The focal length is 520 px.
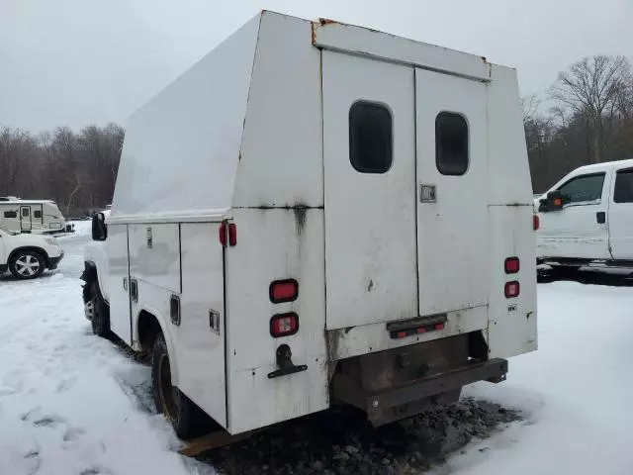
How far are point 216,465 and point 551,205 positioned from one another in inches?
358

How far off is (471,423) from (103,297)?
15.1 ft

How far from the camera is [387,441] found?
404 cm

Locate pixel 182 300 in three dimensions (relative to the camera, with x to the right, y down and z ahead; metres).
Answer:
(-0.90, 0.42, 3.52)

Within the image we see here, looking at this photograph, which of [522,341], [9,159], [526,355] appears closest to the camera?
[522,341]

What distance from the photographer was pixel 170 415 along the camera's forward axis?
4.23 m

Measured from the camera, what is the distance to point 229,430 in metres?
2.91

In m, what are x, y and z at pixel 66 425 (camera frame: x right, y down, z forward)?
(-2.03, 1.53, 4.25)

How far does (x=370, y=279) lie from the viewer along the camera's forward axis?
3.39 metres

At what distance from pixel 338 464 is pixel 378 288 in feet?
4.36

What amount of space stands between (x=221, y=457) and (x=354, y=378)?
3.90 ft

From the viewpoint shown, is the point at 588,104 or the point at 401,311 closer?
the point at 401,311

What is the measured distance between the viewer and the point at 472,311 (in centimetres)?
391

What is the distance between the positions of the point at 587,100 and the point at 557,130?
5225 millimetres

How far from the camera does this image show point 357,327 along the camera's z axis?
3.34 metres

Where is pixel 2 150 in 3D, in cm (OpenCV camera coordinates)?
(-4739, -1306, 7875)

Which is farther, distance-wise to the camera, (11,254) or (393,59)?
(11,254)

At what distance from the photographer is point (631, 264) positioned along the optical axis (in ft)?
30.8

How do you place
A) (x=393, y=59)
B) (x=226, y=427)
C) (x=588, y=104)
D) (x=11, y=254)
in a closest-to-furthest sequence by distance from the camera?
1. (x=226, y=427)
2. (x=393, y=59)
3. (x=11, y=254)
4. (x=588, y=104)

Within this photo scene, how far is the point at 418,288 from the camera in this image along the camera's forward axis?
3.61 meters

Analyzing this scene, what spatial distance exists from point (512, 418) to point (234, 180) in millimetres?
3110

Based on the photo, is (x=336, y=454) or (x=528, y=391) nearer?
(x=336, y=454)

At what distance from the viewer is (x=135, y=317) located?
471cm
